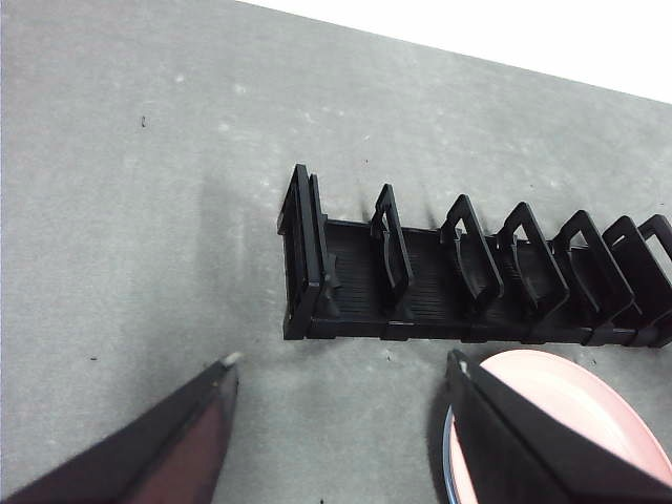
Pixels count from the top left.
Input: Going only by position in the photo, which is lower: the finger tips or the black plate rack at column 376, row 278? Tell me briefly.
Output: In the photo, the finger tips appear lower than the black plate rack at column 376, row 278.
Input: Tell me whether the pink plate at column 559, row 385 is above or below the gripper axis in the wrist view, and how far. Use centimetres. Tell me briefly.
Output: Just 17.9cm down.
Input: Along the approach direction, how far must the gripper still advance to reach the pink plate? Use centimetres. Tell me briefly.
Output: 23.8cm in the pointing direction.
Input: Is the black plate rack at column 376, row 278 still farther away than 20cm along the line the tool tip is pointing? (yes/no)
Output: yes
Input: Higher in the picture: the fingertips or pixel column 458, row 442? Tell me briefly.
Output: The fingertips are higher in the picture.
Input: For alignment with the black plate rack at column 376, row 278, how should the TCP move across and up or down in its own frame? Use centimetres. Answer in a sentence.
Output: Move the gripper 2.8cm right and 10.3cm down.
